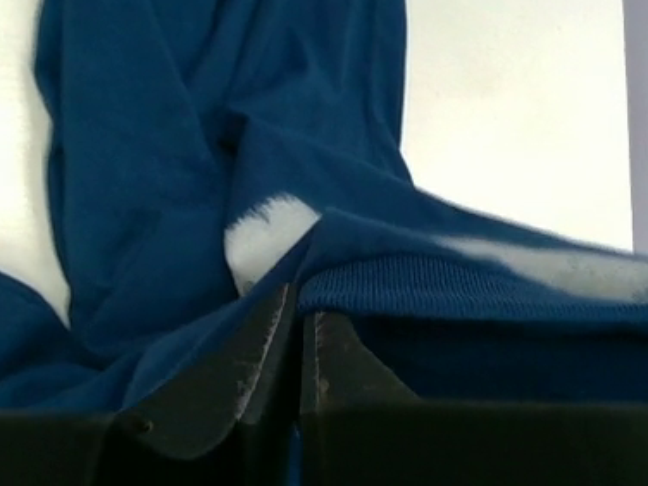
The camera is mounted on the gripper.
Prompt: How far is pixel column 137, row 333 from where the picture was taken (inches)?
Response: About 11.3 in.

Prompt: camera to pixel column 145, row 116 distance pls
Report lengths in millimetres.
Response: Close to 292 mm.

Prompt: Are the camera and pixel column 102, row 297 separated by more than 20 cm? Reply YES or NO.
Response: YES.

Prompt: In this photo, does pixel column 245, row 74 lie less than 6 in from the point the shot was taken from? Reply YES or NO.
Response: NO.

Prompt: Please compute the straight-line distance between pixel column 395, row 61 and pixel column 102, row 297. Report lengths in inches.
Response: It comes to 8.3 in.

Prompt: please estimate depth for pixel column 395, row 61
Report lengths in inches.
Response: Roughly 15.1 in.

